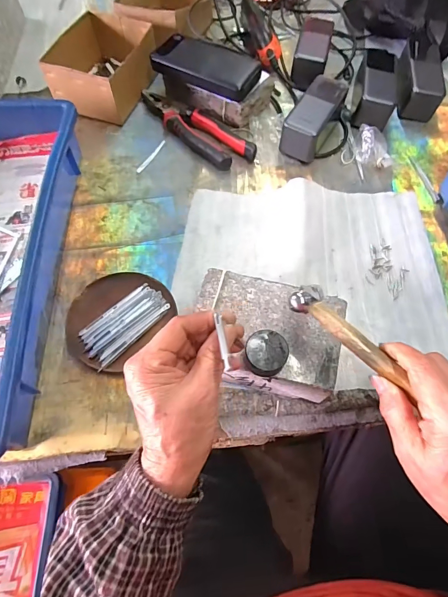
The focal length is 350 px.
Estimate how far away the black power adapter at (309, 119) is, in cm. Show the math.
Edge pixels: (334, 79), (289, 157)
Real span parallel to the image plane ≈ 13.5 cm
Span in the image = sqrt((334 - 289)^2 + (157 - 79)^2) = 90 px
Distance from the camera = focal length * real span / span in the image = 350 * 13.5 / 90 = 52.5 cm
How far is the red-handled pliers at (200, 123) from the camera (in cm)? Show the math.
Edge pixels: (141, 95), (254, 162)
Real span parallel to the image plane ≈ 19.7 cm
Span in the image = sqrt((254 - 141)^2 + (162 - 95)^2) = 131 px
Distance from the camera = focal length * real span / span in the image = 350 * 19.7 / 131 = 52.6 cm
